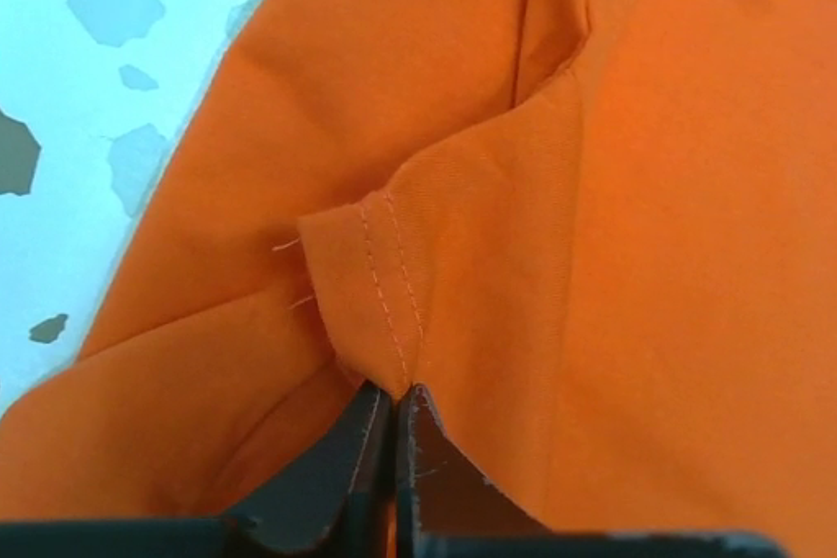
Sideways move to line up with the orange cloth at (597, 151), please. No need to be exact.

Should be 54 millimeters to the right.

Estimate how much forward motion is left before the fingertips come level with the orange cloth. No need to be exact.

Roughly 62 millimeters ahead of the tips.

